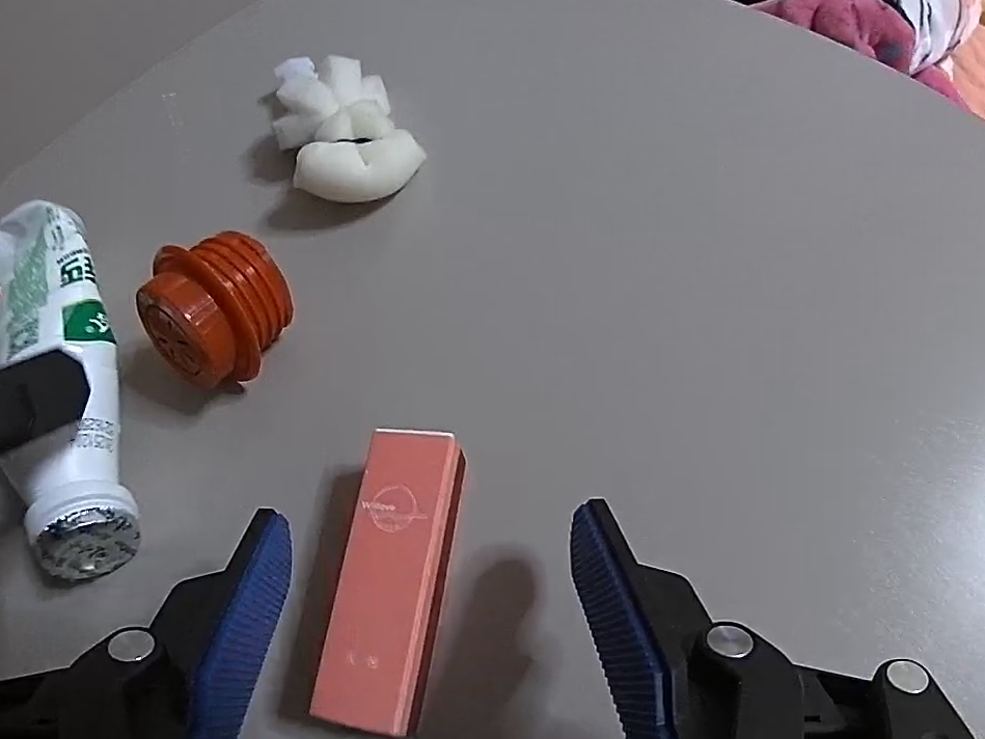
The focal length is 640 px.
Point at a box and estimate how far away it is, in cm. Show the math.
Pixel: (392, 582)
Endpoints: (339, 568), (443, 590)
Size in pixels = √((443 − 339)² + (590 − 568)²) = 106 px
Real size ≈ 2.2 cm
Depth = focal length × real size / size in pixels = 640 × 2.2 / 106 = 13.3 cm
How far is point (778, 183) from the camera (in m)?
0.177
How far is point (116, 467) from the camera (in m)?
0.158
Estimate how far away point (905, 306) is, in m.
0.143
